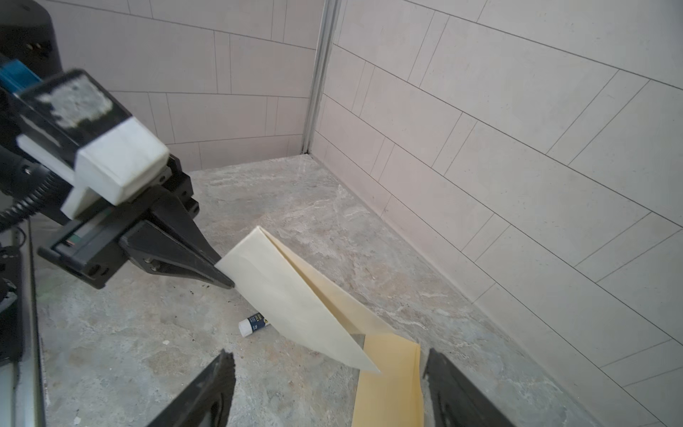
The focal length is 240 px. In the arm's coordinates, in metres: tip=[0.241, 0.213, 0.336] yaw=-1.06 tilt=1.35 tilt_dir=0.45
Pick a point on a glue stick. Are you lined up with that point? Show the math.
Glue stick: pixel (254, 322)
Going straight down, the gripper lands: below the picture
Offset right in the picture ≈ -0.050 m
Offset up in the picture ≈ 0.179 m
Picture right, in the arm's axes = (cos(yaw), sin(yaw)) = (cos(-1.06), sin(-1.06)) = (0.489, -0.872)
Picture up, in the arm's axes = (-sin(yaw), cos(yaw)) = (0.872, 0.489)
Move = offset right × picture right + offset up × picture up = -0.050 × (0.489, -0.872) + 0.179 × (0.872, 0.489) = (0.132, 0.131) m
New position = tip + move = (0.241, 0.213) + (0.132, 0.131) = (0.373, 0.344) m
Distance to move = √(0.132² + 0.131²) = 0.186 m
Lined up (within 0.02 m)? 0.186 ≥ 0.02, so no
